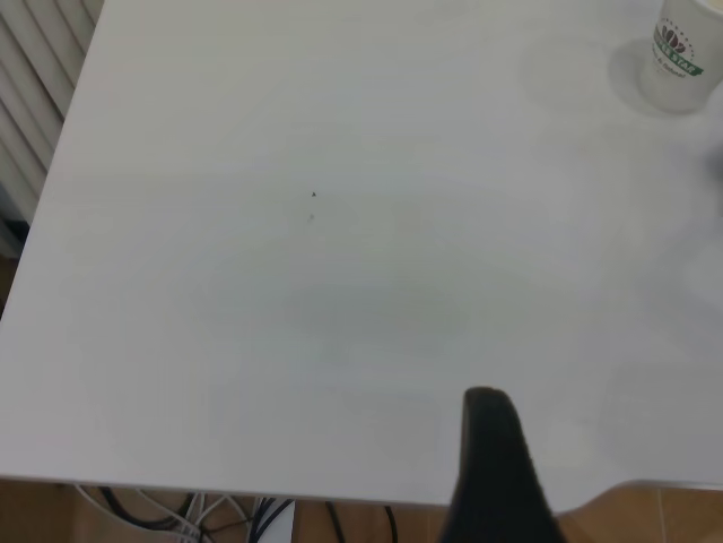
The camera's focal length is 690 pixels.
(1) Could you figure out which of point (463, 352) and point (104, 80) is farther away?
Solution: Point (104, 80).
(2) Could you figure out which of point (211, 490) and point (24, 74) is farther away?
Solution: Point (24, 74).
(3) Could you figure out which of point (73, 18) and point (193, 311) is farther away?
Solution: Point (73, 18).
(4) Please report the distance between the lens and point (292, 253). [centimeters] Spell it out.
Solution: Fifty-four centimetres.
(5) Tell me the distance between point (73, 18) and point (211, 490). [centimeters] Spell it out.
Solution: Eighty-one centimetres.
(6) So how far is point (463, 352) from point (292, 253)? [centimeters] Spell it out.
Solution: Fifteen centimetres.
